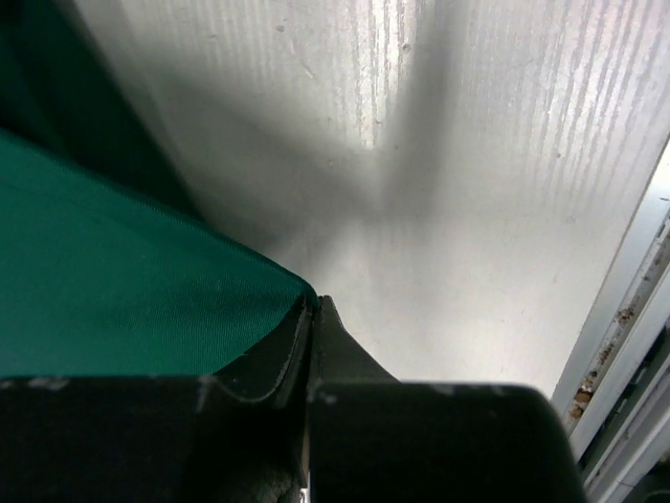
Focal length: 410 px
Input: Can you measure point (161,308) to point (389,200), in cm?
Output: 9.7 centimeters
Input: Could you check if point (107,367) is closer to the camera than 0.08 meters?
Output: No
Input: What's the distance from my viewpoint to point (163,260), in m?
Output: 0.156 meters
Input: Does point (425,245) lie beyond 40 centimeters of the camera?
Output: No
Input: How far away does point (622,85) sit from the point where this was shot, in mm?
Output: 115 millimeters
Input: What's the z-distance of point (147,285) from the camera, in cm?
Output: 15.8 centimeters
